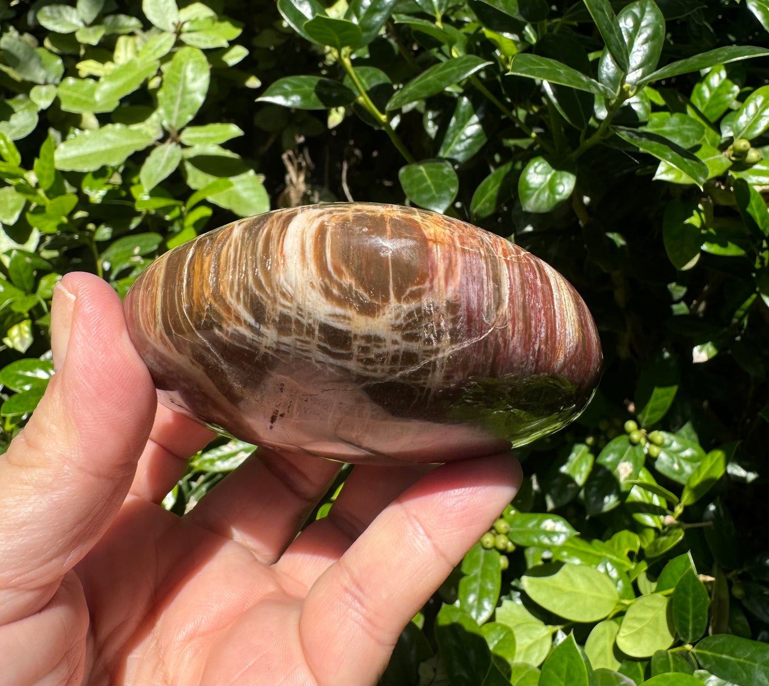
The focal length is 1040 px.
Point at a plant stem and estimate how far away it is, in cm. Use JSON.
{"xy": [373, 108], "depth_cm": 31.9}
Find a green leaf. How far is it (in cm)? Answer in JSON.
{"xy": [436, 80], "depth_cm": 29.1}
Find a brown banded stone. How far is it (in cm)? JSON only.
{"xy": [366, 333], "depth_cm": 24.0}
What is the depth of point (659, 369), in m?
0.319
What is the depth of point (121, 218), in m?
0.369
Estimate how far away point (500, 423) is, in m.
0.258
